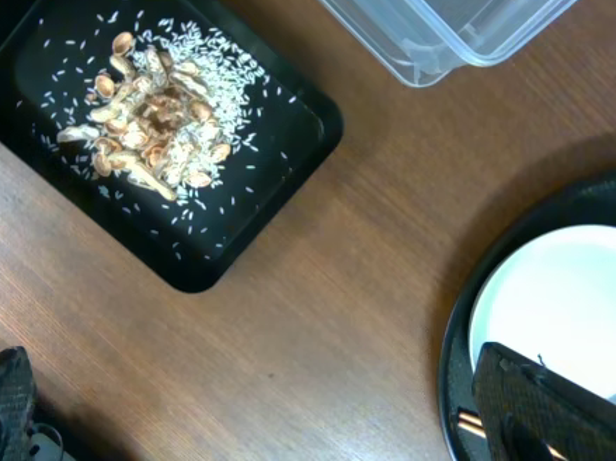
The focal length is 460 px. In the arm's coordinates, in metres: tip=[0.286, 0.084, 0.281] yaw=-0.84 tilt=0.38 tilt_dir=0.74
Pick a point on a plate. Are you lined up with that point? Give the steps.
Plate: pixel (585, 304)
Spot straight below the gripper: (258, 225)
Error right in the image ≈ 0.281 m
Error up in the image ≈ -0.065 m
Image right, in the arm's axes = (cos(yaw), sin(yaw)) = (cos(-0.84), sin(-0.84)) = (0.667, -0.745)
Image up, in the arm's axes = (-sin(yaw), cos(yaw)) = (0.745, 0.667)
Move = error right × image right + error up × image up = 0.281 × (0.667, -0.745) + (-0.065) × (0.745, 0.667) = (0.139, -0.253) m
New position = tip + move = (0.286, 0.084) + (0.139, -0.253) = (0.425, -0.169) m
Distance to move = √(0.139² + (-0.253)²) = 0.289 m
Lined up (within 0.02 m)? 0.289 ≥ 0.02, so no
